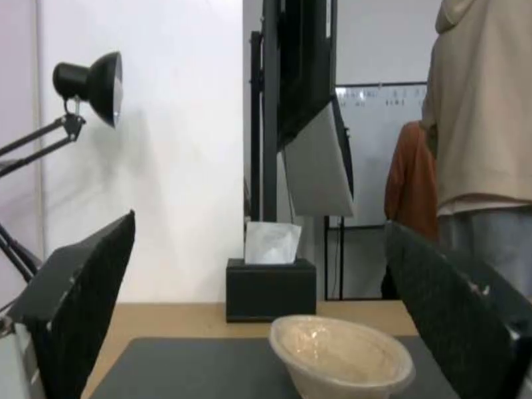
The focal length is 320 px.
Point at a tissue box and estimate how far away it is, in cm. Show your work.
Pixel: (264, 292)
Opposite edges: (226, 290), (315, 290)
Size in the image = 315 - 226 = 89 px
Actual size ≈ 19.9 cm
Depth = focal length · actual size / size in the image = 320 · 19.9 / 89 = 71.6 cm
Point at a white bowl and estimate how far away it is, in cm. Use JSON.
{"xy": [345, 366], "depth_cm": 44.2}
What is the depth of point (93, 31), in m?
0.841
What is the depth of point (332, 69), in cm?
82.8
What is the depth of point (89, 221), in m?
0.875
